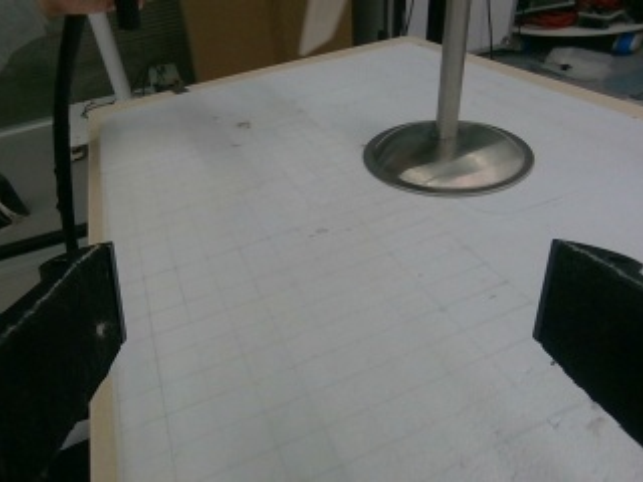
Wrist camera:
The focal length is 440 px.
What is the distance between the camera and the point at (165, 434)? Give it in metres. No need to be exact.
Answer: 0.21 m.
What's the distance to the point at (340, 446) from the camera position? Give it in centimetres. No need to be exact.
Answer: 20 cm.
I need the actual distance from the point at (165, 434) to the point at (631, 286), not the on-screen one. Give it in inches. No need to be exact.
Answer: 8 in.
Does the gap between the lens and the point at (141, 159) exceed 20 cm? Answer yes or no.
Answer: Yes.
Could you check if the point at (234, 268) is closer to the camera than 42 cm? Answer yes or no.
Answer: Yes.
